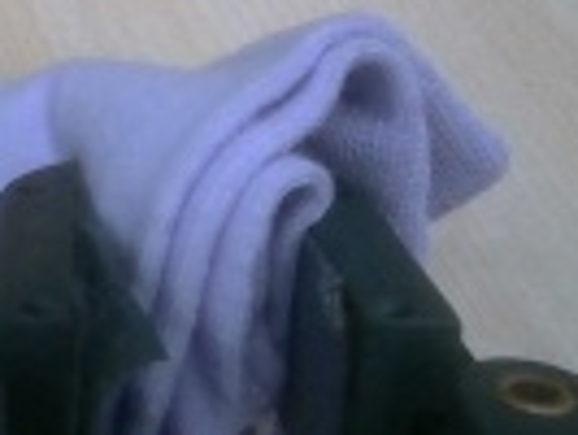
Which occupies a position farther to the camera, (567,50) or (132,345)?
(567,50)

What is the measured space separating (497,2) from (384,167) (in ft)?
0.287

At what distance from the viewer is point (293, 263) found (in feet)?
0.304

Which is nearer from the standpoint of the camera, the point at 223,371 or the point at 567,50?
the point at 223,371

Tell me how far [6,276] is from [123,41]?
0.346 feet

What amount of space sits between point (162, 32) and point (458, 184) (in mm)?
79

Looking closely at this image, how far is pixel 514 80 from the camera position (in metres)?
0.173

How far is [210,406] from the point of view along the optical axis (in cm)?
9.2

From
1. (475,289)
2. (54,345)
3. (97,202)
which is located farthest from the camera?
(475,289)

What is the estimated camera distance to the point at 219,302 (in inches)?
3.50

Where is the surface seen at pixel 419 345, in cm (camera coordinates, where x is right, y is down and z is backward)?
(1.0, 1.0, -7.8)

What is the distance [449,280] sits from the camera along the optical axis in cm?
16.2

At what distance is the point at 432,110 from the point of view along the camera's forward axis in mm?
104

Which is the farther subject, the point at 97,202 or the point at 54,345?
the point at 97,202

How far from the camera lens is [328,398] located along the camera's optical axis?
8.2 cm

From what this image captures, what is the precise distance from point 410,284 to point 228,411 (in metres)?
0.023

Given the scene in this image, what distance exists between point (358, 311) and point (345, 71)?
0.028 meters

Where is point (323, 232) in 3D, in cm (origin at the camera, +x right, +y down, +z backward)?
(0.3, 0.1, -9.1)

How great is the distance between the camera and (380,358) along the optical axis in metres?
0.078

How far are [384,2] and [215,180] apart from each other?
9.9 centimetres

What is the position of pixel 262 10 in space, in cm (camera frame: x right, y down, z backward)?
(-0.5, -3.8, -17.6)

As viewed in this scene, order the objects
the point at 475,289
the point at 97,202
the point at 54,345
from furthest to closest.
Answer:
the point at 475,289
the point at 97,202
the point at 54,345

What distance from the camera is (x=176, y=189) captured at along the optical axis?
3.42 inches
